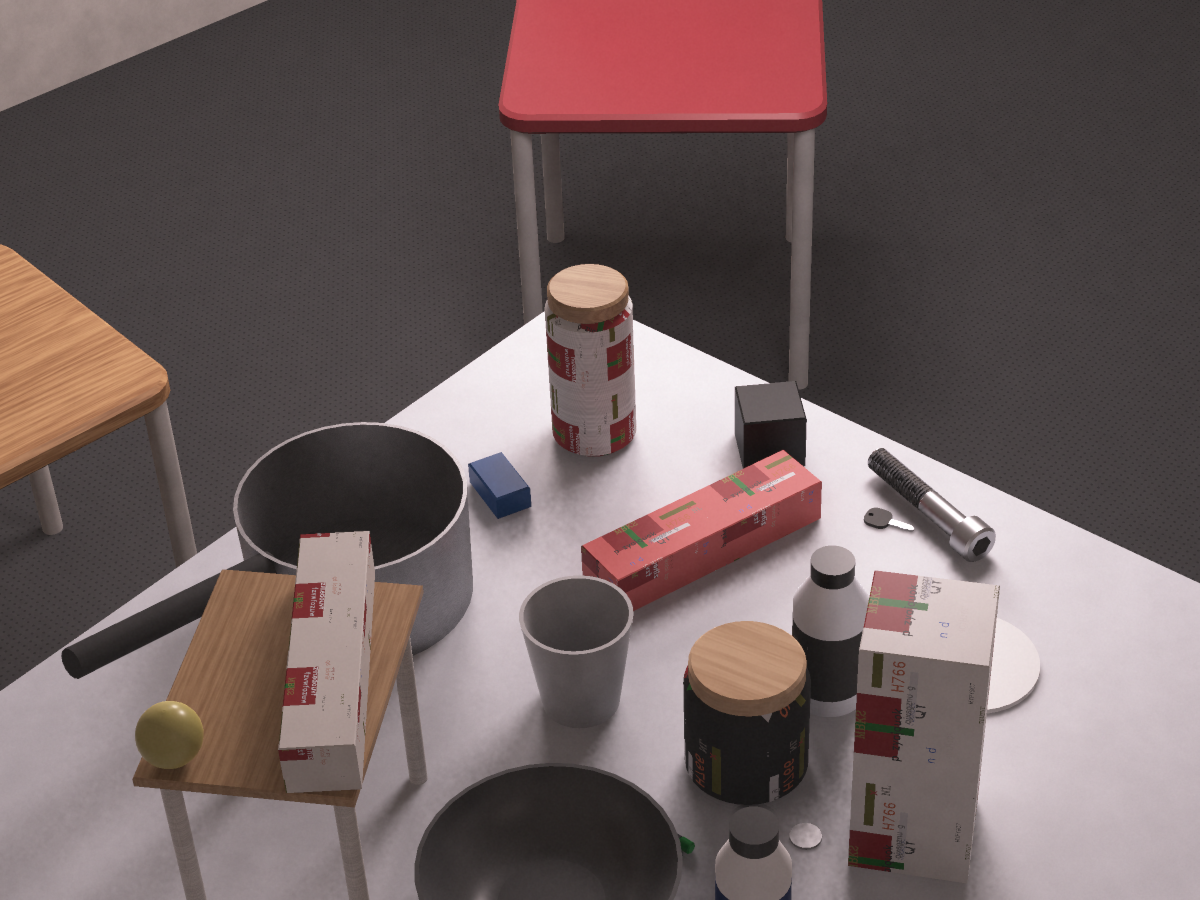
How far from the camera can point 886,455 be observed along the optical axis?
1734 mm

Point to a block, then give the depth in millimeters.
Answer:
(499, 485), 1727 millimeters

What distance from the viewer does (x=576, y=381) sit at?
1.731 metres

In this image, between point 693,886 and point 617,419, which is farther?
point 617,419

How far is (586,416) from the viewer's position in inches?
68.95

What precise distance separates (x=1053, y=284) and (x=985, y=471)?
470 mm

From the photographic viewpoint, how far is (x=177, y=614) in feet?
4.932

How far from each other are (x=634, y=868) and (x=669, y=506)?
33.0cm

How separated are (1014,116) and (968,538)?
226.4 centimetres

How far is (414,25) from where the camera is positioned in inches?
161.83

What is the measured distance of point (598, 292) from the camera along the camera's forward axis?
1.706 m

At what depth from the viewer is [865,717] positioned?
4.455ft

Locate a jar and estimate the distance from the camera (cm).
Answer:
(746, 713), 143.4 cm

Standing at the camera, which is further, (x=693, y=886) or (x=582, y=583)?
(x=582, y=583)

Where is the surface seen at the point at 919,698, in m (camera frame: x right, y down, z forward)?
(0.193, 0.150, 1.338)

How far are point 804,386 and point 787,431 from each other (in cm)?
148.4

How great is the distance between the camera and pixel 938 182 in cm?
363.0

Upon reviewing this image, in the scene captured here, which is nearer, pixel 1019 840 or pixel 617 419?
pixel 1019 840

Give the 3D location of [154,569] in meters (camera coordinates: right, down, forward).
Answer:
(-0.595, 0.160, 2.962)
